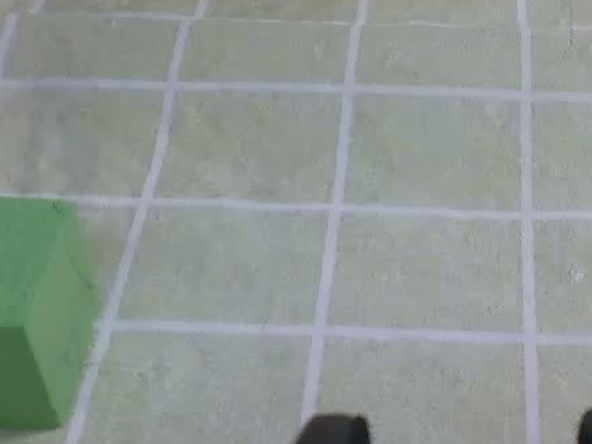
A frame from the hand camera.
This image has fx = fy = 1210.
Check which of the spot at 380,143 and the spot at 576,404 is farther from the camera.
The spot at 380,143
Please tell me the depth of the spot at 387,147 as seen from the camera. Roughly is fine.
Roughly 32 centimeters
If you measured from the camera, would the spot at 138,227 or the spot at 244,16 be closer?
The spot at 138,227
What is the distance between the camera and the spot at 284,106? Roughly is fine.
Roughly 33 centimeters
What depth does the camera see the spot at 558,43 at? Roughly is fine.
Roughly 34 centimeters
